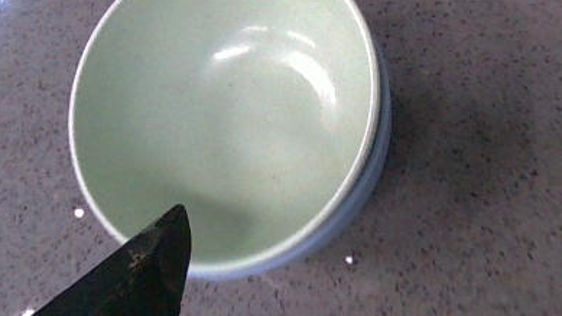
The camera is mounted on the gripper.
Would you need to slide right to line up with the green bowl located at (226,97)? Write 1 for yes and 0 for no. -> 0
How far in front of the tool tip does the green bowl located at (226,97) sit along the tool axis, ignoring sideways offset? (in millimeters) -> 176 mm
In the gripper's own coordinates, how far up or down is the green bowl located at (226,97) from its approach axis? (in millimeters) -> down: 78 mm
